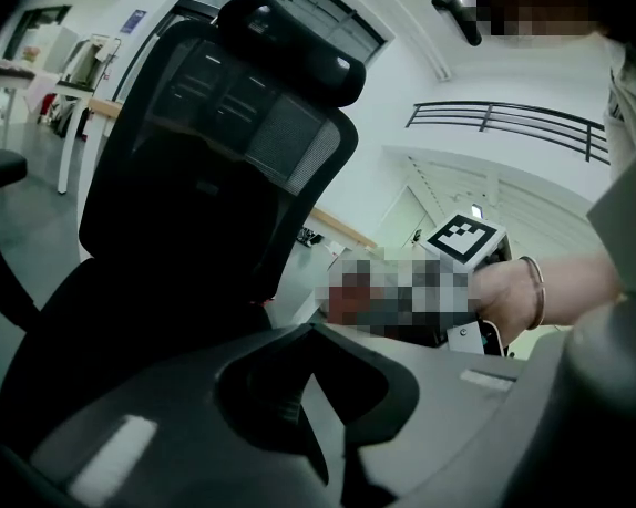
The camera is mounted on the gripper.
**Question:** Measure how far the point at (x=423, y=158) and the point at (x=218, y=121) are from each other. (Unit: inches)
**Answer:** Best guess: 140.5 in.

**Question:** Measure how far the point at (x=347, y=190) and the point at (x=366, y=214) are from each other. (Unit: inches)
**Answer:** Best guess: 29.6 in.

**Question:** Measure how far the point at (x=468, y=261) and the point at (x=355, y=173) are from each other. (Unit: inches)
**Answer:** Best guess: 126.5 in.

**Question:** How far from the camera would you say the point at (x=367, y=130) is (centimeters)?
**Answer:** 252.0 cm, roughly.

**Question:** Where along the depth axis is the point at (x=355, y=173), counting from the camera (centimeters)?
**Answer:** 289.6 cm from the camera.

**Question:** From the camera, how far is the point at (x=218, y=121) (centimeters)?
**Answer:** It's roughly 22.4 cm from the lens.

